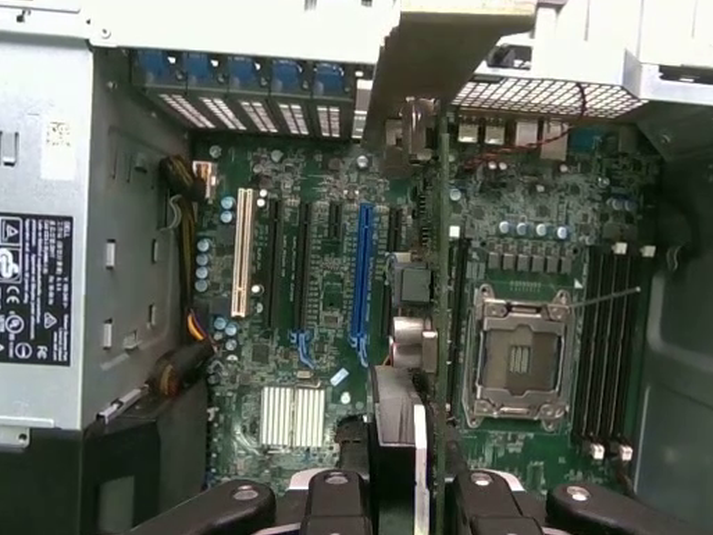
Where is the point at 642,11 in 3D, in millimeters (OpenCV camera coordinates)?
(210, -188, 398)

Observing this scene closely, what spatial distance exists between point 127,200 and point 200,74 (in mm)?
73

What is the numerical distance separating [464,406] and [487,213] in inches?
5.40

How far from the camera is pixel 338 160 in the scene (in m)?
0.376

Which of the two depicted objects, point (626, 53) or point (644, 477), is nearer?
point (626, 53)

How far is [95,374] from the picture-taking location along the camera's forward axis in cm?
25.0

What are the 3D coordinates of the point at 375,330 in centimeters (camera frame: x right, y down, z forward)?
(1.4, 4.4, 38.0)

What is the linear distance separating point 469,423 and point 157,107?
28.7cm

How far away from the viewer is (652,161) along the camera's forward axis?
383 millimetres

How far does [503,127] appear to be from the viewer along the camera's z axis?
0.363m

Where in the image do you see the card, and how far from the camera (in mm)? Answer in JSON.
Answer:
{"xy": [402, 473], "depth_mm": 117}

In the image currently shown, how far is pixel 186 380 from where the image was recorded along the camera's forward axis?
12.96 inches

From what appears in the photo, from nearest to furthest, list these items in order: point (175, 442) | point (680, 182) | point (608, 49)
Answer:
1. point (608, 49)
2. point (175, 442)
3. point (680, 182)

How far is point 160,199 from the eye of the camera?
0.326 m

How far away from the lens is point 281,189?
0.378m

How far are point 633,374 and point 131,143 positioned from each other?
1.183 feet

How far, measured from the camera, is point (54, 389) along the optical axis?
0.236 metres
